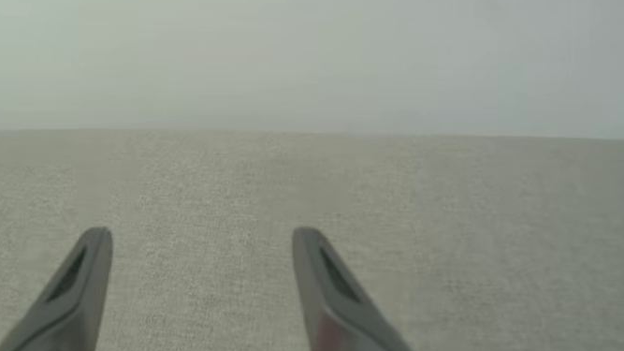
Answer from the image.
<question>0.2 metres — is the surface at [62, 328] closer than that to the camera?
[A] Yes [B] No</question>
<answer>A</answer>
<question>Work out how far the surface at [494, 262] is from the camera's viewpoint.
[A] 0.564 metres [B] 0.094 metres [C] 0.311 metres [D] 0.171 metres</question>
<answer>C</answer>
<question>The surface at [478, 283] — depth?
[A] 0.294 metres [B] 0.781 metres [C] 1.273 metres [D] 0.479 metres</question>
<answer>A</answer>
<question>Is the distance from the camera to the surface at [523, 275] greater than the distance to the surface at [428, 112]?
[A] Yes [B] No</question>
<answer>B</answer>
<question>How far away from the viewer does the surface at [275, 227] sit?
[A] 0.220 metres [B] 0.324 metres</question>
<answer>B</answer>
